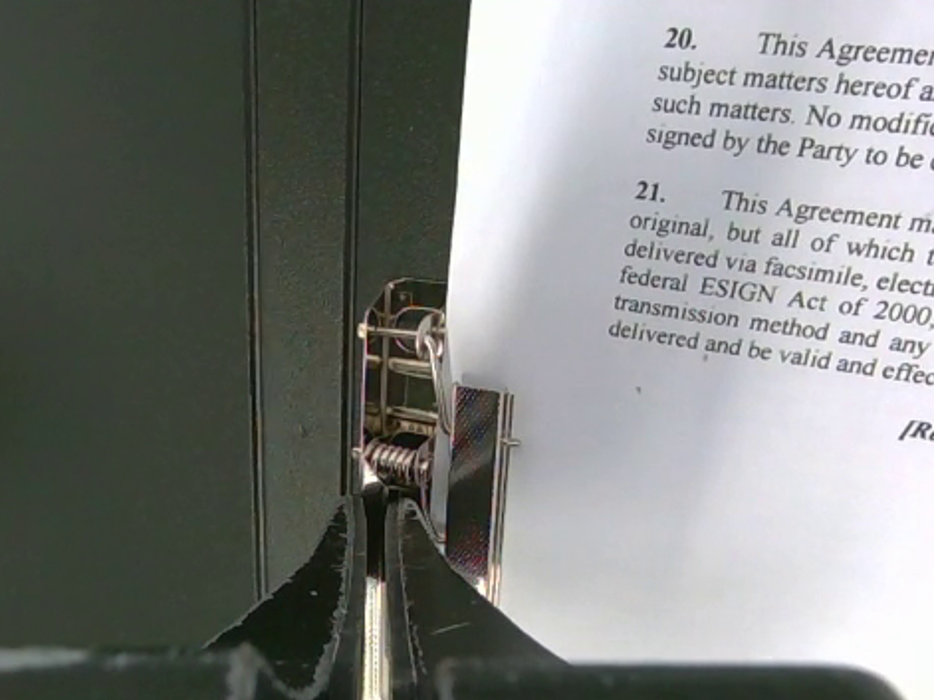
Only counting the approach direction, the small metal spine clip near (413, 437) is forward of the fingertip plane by 0.3 inches.
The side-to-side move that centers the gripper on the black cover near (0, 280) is 3.7 inches to the left.
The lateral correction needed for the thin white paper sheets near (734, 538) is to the right.
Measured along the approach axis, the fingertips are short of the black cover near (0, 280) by 2.6 inches.
